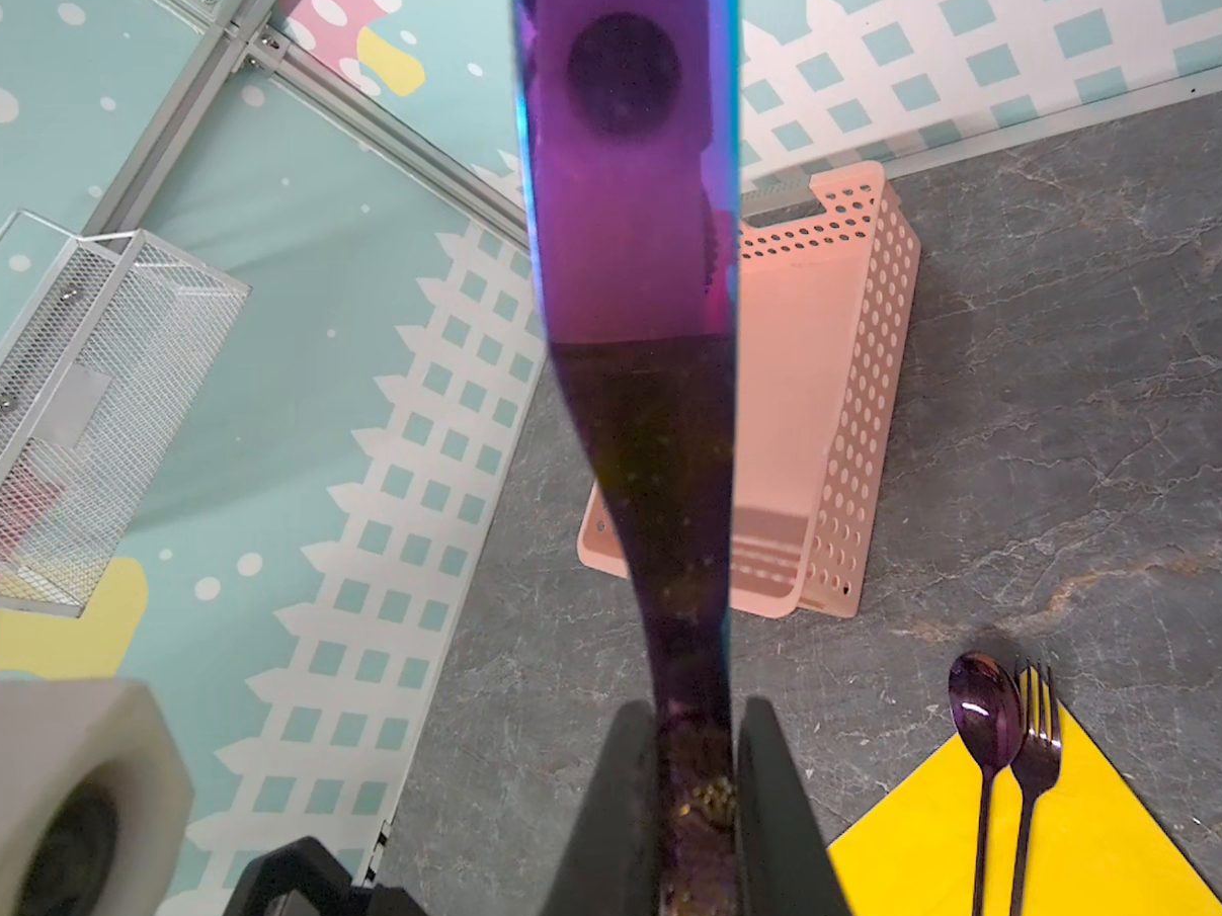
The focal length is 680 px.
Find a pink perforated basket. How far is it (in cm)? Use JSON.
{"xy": [827, 267], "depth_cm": 57.7}
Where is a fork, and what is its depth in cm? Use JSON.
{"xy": [1036, 764], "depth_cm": 34.6}
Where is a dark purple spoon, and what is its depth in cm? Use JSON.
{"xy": [989, 723], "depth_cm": 35.5}
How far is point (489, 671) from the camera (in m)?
0.667
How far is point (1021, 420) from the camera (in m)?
0.424
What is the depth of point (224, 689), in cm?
64.8
